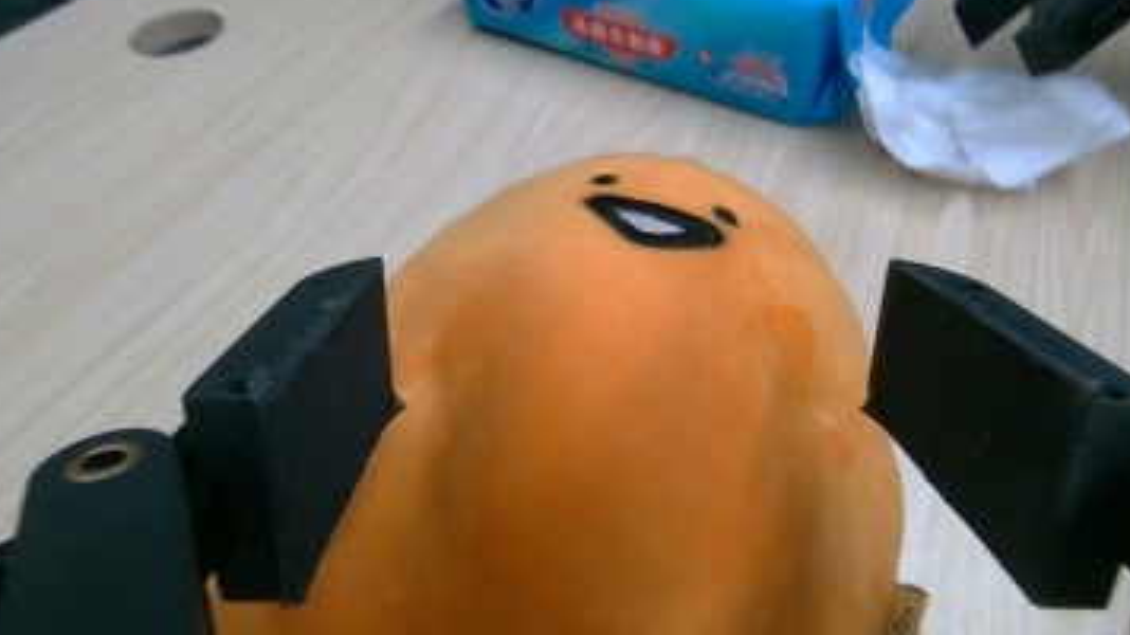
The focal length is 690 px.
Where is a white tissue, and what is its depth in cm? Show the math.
Position in the image: (979, 128)
Endpoints: (857, 101), (1108, 144)
Apparent size = √((1108 − 857)² + (144 − 101)²) = 255 px
Actual size ≈ 9.8 cm
Depth = focal length × actual size ÷ apparent size = 690 × 9.8 ÷ 255 = 26.5 cm
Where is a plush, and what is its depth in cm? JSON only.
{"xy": [630, 481], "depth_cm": 8.4}
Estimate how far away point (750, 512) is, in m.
0.087
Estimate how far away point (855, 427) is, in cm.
11.2
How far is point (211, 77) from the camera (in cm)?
34.6
